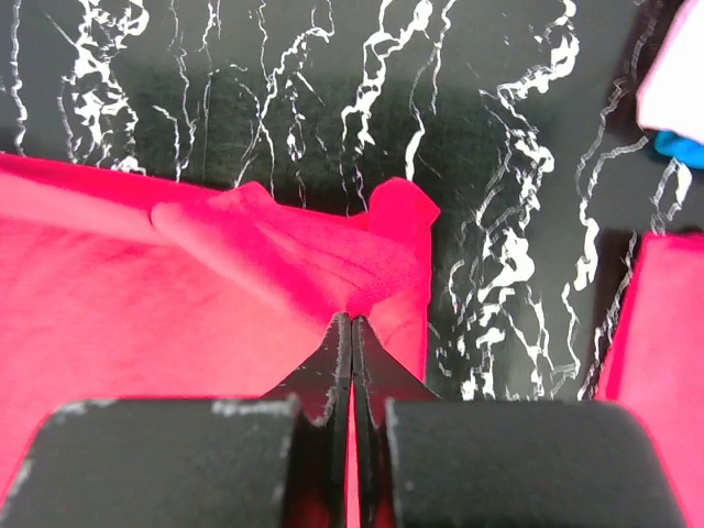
lens-to-surface at [255, 103] distance - 329 millimetres
viewer distance to the surface at [375, 19] - 313 millimetres
range to the surface at [664, 118] - 275 millimetres
more remote of the surface at [563, 418] and the surface at [300, 62] - the surface at [300, 62]
the surface at [585, 193] z-depth - 319 millimetres
the surface at [229, 154] camera range - 336 millimetres
point-to-point distance the surface at [563, 418]–the surface at [585, 193] - 331 millimetres
